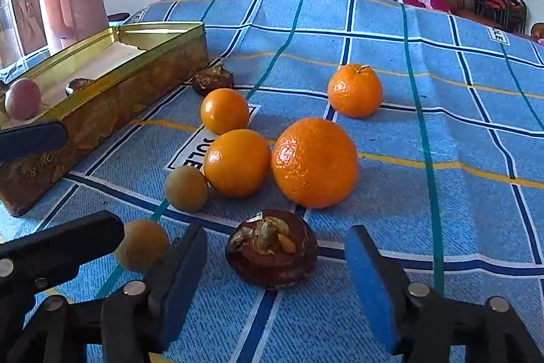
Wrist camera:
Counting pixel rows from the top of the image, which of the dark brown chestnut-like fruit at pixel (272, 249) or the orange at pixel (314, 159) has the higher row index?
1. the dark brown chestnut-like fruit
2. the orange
1.
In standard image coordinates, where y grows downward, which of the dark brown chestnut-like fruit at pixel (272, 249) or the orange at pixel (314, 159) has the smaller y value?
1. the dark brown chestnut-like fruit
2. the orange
2.
